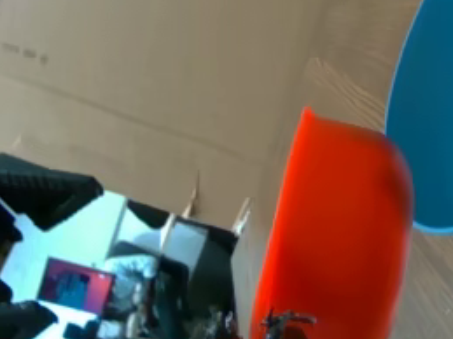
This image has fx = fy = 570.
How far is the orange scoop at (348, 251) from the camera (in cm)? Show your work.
True size ≈ 3.1 cm
Endpoints: (272, 233), (403, 264)
Apparent size = sqrt((403 - 272)^2 + (264 - 233)^2) = 135 px
Depth = focal length * true size / apparent size = 570 * 3.1 / 135 = 13.1 cm
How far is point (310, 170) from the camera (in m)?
0.13
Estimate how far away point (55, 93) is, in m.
1.05
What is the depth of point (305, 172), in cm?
13.0
